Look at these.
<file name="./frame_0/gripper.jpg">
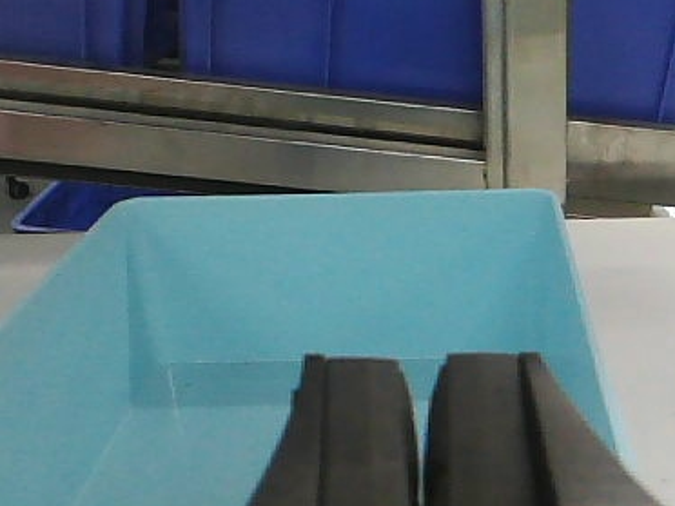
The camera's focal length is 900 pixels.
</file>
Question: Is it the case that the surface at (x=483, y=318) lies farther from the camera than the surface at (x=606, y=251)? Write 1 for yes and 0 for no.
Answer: 0

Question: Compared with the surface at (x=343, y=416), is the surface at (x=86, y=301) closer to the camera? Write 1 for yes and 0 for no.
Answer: 0

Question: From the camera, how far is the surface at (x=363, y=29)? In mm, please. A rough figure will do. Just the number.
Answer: 715

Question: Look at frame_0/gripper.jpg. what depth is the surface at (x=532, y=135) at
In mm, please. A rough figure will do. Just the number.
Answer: 683

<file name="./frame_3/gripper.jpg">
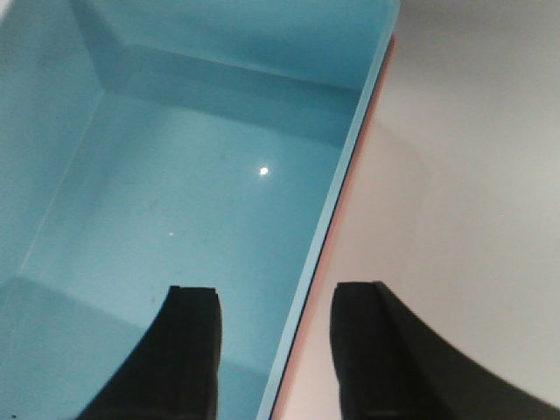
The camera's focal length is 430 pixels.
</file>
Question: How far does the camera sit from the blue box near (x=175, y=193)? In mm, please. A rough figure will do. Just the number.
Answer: 333

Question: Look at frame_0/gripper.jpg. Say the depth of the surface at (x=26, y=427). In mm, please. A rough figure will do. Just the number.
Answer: 407

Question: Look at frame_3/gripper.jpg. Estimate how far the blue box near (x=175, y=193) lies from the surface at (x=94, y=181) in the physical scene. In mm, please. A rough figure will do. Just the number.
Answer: 70

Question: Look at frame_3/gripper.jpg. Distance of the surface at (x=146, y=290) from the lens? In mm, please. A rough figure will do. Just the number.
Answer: 312

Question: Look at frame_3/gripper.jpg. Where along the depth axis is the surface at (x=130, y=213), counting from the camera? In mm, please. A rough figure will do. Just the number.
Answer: 334

